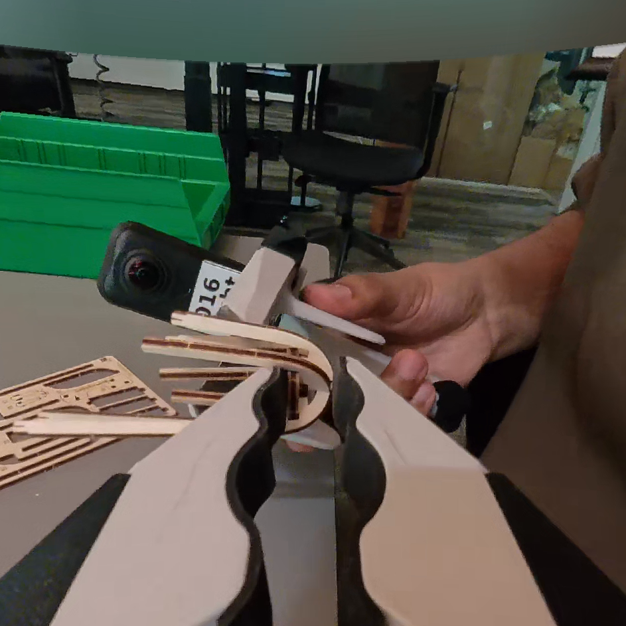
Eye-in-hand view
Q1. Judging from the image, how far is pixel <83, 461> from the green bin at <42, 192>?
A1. 27.7 centimeters.

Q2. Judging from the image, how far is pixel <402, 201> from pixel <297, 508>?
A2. 269.3 centimeters.

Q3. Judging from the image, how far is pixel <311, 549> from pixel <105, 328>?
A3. 27.2 centimeters.

